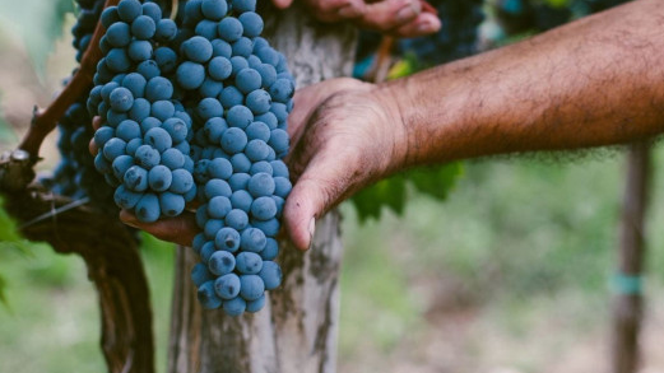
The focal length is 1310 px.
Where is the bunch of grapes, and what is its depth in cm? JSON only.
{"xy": [199, 134], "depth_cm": 79.5}
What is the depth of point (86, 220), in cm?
90.6
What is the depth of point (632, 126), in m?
0.973
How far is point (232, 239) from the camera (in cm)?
76.6
